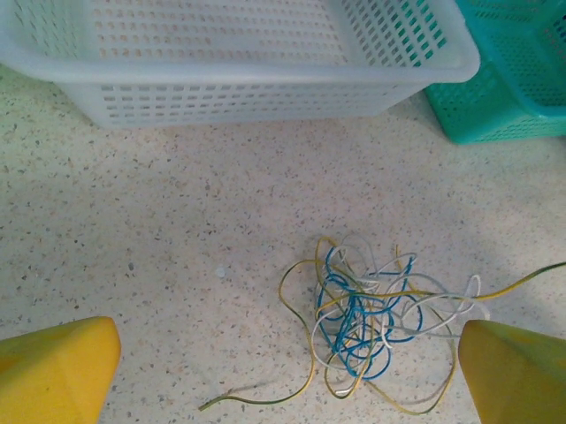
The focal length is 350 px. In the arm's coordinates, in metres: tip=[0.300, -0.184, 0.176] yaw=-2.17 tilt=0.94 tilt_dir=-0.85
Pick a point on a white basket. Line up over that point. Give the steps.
White basket: at (136, 62)
Where the gripper would land: (209, 354)
Error right in the picture ≈ -0.066 m
Error up in the picture ≈ 0.141 m
Picture right, in the arm's axes = (cos(yaw), sin(yaw)) = (cos(-2.17), sin(-2.17)) = (-0.564, -0.826)
Picture up, in the arm's axes = (-sin(yaw), cos(yaw)) = (0.826, -0.564)
Move = error right · picture right + error up · picture up = -0.066 · (-0.564, -0.826) + 0.141 · (0.826, -0.564) = (0.154, -0.025) m
Target = tip + move = (0.300, -0.184) + (0.154, -0.025) = (0.454, -0.209) m
Distance to move = √(0.154² + (-0.025)²) = 0.156 m
Lined up to begin with (within 0.02 m)? 0.156 ≥ 0.02, so no
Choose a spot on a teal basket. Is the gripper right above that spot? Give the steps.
Teal basket: at (514, 99)
Where the gripper would land: (209, 354)
Error right in the picture ≈ 0.219 m
Error up in the picture ≈ 0.199 m
Picture right, in the arm's axes = (cos(yaw), sin(yaw)) = (cos(-2.17), sin(-2.17)) = (-0.564, -0.826)
Picture up, in the arm's axes = (-sin(yaw), cos(yaw)) = (0.826, -0.564)
Move = error right · picture right + error up · picture up = 0.219 · (-0.564, -0.826) + 0.199 · (0.826, -0.564) = (0.041, -0.293) m
Target = tip + move = (0.300, -0.184) + (0.041, -0.293) = (0.341, -0.477) m
Distance to move = √(0.041² + (-0.293)²) = 0.296 m
Lined up (within 0.02 m)? 0.296 ≥ 0.02, so no
